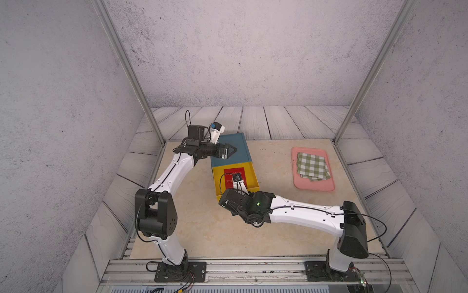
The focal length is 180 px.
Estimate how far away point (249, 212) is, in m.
0.535
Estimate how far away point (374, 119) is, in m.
0.929
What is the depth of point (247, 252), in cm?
79.9
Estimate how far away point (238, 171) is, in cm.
87.6
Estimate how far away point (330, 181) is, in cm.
102.3
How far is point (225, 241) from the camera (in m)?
0.829
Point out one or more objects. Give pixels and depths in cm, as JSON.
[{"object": "green checkered cloth", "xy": [312, 167], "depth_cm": 107.5}]
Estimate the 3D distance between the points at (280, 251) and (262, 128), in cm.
71.7
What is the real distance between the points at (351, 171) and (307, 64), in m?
0.688
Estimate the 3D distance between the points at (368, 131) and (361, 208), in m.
0.403
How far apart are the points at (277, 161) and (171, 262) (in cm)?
76.6
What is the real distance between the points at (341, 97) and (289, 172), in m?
0.508
